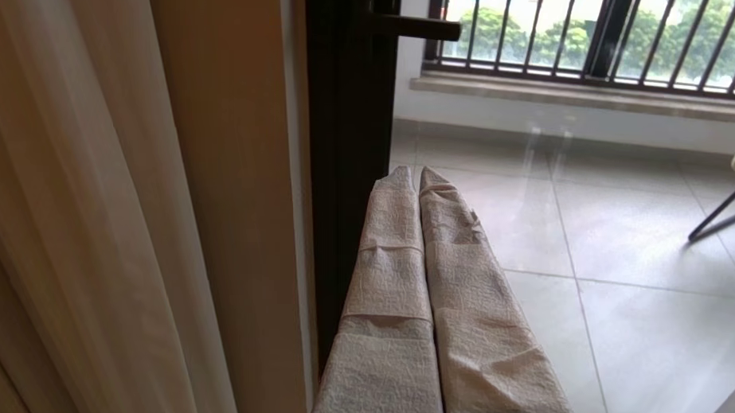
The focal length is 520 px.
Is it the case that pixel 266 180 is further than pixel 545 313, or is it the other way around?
pixel 545 313

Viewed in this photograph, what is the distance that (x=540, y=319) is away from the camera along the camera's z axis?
4.921 feet

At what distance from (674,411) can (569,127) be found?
1.13 meters

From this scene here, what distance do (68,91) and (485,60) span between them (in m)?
1.84

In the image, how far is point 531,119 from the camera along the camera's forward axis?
2055 millimetres

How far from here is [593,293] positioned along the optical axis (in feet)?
5.18

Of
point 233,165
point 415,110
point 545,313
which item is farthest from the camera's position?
point 415,110

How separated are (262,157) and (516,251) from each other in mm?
1265

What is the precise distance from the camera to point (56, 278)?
0.58m

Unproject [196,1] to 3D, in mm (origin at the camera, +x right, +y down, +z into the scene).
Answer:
(-166, -199, 510)

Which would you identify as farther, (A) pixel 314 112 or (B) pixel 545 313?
(B) pixel 545 313

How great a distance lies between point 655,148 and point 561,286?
865 millimetres

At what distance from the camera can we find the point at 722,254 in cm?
171.1

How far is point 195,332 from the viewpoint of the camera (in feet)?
2.23

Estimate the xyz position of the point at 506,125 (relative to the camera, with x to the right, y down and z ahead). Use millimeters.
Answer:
(559, -321, 2081)

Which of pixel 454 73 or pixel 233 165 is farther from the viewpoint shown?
pixel 454 73

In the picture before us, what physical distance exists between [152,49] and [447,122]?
171.8cm

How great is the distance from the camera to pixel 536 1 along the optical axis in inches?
75.64

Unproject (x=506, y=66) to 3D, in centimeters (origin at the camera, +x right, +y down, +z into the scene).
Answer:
(54.9, -55.0, 206.1)

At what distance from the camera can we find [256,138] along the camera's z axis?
0.59 m

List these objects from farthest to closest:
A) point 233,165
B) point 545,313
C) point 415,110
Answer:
point 415,110, point 545,313, point 233,165

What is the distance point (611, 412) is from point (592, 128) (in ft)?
3.77

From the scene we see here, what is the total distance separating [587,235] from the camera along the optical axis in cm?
176.2
